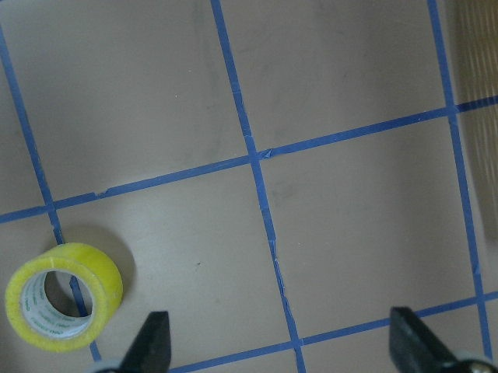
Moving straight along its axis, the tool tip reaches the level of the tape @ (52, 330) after 9.3 inches.
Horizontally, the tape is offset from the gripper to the left.
